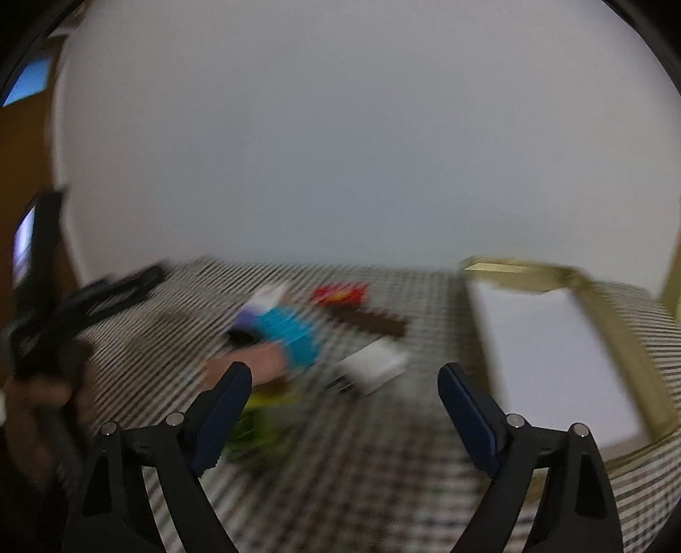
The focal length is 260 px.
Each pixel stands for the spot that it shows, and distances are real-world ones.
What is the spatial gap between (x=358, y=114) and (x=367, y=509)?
0.504m

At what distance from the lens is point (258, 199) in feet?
1.665

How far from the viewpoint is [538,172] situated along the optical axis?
1.001 feet

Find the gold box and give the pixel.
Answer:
(596, 323)

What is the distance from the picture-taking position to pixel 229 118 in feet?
1.399

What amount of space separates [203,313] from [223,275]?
15.6 centimetres

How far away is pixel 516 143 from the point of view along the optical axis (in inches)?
11.69

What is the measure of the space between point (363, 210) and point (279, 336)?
275 mm

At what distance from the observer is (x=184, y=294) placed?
1.602 ft

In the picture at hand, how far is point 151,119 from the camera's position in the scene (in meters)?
0.465

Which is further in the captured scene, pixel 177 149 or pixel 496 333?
pixel 177 149

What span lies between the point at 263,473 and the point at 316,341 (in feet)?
0.596

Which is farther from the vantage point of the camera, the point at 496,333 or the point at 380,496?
the point at 496,333

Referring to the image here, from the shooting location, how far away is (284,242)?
21.15 inches

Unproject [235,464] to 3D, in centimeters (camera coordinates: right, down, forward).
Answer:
(-9.7, 15.8, 18.3)

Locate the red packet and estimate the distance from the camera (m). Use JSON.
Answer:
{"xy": [339, 293], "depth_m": 0.380}

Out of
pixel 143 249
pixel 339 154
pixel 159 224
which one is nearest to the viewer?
pixel 339 154

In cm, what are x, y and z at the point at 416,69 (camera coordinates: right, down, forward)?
(11.2, -34.1, 28.7)

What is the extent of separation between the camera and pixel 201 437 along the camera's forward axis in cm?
6.2
